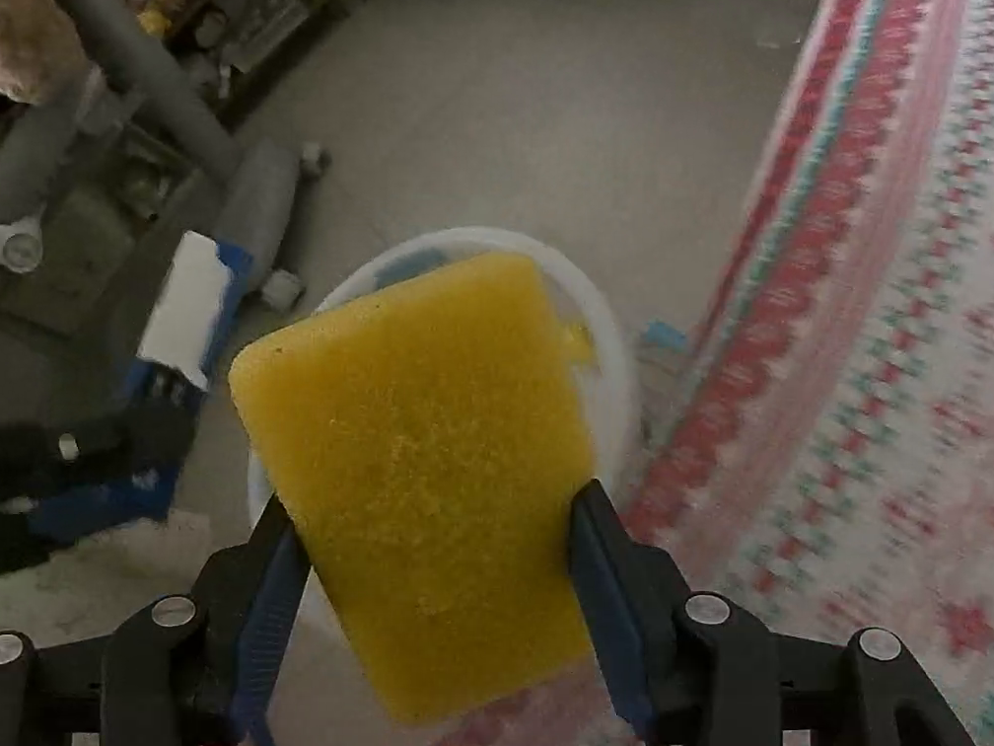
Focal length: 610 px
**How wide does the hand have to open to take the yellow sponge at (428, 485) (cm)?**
About 5.4 cm

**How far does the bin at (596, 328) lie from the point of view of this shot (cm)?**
About 21.2 cm

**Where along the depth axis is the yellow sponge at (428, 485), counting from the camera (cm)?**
About 9.9 cm

